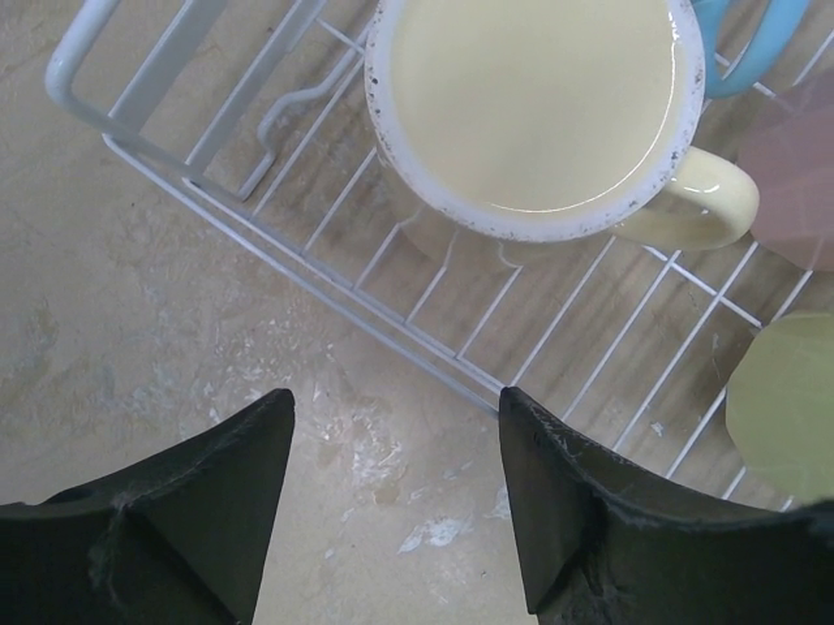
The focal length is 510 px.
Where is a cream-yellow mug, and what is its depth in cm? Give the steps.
Pixel: (534, 120)
Endpoints: (377, 132), (692, 132)
Apparent size = 692 - 377 = 315 px
Real size: about 7.5 cm
Depth = focal length * real size / apparent size = 510 * 7.5 / 315 = 12.1 cm
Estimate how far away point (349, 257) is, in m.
0.259
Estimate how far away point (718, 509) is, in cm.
6.5
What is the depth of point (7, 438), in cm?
25.9
